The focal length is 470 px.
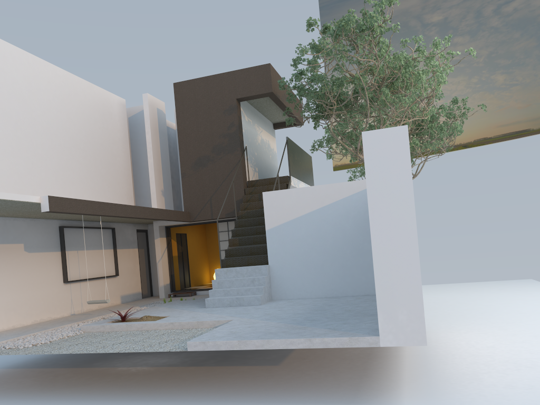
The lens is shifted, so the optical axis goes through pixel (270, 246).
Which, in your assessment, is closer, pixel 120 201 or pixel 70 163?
pixel 70 163

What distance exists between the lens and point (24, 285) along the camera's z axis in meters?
9.43

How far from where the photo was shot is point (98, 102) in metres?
12.3

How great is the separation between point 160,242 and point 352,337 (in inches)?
354

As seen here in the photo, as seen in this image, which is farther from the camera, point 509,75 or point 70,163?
point 509,75

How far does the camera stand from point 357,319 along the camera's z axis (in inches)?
249

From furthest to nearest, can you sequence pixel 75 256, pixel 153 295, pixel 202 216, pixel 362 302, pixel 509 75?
pixel 509 75
pixel 153 295
pixel 202 216
pixel 75 256
pixel 362 302

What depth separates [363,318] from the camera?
6.38 m

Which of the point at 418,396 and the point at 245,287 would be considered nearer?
the point at 418,396

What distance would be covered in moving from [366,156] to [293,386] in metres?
3.05

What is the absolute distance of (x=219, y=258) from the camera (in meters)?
16.0

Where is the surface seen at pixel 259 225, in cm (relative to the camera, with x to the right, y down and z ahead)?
(-24, -49, 1092)

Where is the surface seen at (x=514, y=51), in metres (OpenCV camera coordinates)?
(10.06, -8.03, 19.16)

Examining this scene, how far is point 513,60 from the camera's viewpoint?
19.2 m

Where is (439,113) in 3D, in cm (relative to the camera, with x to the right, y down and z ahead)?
(575, -452, 1579)

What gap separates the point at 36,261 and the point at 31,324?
51.7 inches

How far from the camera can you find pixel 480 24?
19984 mm

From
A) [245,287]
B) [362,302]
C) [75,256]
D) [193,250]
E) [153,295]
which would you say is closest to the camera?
[362,302]

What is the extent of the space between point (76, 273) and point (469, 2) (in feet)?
64.5

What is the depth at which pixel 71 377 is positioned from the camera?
298 inches

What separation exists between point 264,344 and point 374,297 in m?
3.78

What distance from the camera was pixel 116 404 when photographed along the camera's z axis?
5.93m

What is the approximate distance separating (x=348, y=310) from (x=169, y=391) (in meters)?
2.89
